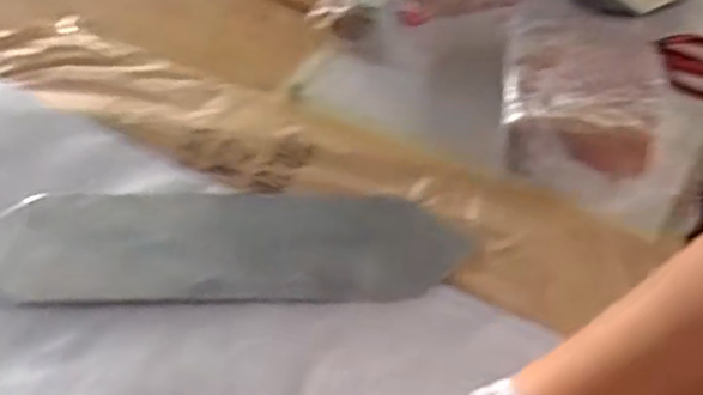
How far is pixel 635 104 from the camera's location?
0.575 m

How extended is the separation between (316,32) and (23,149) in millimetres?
268

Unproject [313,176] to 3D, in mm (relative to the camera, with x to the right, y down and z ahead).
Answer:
(-29, -16, 591)

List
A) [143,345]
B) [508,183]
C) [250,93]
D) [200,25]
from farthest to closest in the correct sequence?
[200,25] → [250,93] → [508,183] → [143,345]

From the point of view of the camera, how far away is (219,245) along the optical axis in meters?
0.529

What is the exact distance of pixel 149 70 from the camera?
0.683 meters

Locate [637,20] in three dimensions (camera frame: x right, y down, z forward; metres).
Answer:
(0.287, -0.177, 0.748)

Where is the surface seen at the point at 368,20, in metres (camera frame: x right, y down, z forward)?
(0.016, -0.157, 0.683)

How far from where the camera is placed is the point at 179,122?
2.043 feet

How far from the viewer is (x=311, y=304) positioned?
1.655ft

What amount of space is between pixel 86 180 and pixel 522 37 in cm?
37.2

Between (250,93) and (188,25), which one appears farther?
(188,25)

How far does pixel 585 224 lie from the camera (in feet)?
1.886

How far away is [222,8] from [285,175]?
0.847ft

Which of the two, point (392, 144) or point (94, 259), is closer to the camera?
point (94, 259)

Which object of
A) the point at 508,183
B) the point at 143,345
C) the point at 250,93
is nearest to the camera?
the point at 143,345

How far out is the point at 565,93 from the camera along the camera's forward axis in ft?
1.908

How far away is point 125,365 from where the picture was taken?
0.466m

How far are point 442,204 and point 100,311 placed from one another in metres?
0.253

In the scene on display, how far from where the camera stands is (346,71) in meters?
0.691

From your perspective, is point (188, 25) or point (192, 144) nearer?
point (192, 144)

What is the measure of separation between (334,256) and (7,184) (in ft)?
0.809

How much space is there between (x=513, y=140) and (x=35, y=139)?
36.6cm
